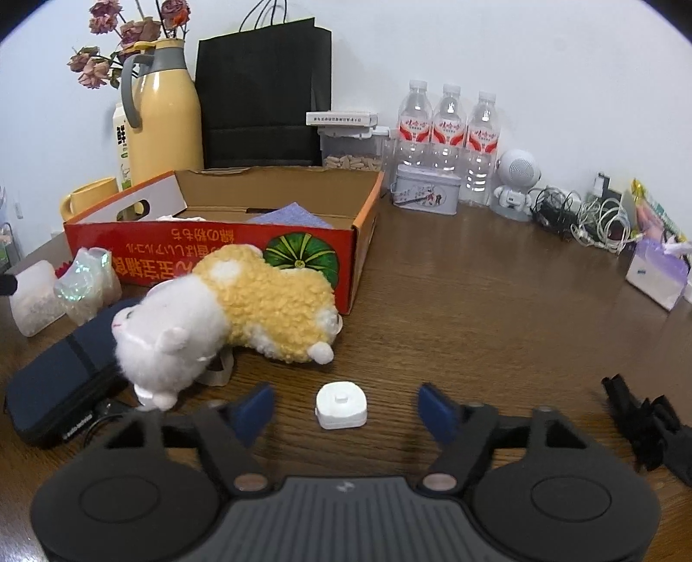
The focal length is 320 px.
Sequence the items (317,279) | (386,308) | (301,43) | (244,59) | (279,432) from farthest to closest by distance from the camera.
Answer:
(244,59), (301,43), (386,308), (317,279), (279,432)

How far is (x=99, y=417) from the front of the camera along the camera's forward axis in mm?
143

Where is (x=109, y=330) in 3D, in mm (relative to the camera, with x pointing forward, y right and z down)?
(172, -158, 13)

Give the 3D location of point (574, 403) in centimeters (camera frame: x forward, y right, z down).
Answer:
(17.4, 15.7, 6.3)

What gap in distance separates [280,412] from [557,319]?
257 mm

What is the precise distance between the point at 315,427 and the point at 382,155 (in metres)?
0.439

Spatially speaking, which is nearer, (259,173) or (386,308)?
(386,308)

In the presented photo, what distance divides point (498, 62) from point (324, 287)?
0.582m

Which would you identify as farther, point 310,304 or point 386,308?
point 386,308

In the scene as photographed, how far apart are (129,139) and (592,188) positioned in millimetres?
878

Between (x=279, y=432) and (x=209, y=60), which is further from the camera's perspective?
(x=209, y=60)

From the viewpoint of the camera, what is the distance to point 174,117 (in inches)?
15.04

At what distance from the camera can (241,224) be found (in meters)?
0.210

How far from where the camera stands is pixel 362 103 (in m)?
0.525

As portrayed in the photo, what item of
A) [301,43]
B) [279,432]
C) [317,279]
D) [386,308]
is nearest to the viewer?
[279,432]

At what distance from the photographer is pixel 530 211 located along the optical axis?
524 mm

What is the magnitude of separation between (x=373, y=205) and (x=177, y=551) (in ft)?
0.875

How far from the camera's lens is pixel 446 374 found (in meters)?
0.199

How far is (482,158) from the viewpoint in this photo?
486mm

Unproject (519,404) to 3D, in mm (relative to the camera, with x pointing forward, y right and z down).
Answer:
(177, 109, 59)

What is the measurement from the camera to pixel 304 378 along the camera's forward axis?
19.2 cm

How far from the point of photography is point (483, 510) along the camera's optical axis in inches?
1.78

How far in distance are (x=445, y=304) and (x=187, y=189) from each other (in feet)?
1.367
